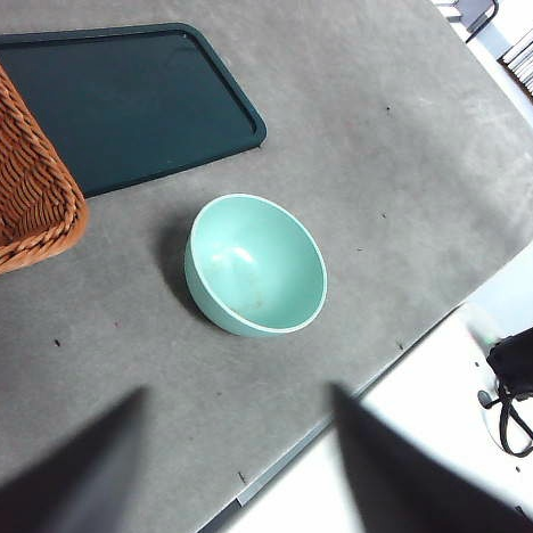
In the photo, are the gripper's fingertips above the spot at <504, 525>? yes
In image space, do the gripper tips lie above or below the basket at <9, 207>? below
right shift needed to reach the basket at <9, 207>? no
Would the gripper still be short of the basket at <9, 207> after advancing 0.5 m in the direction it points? no
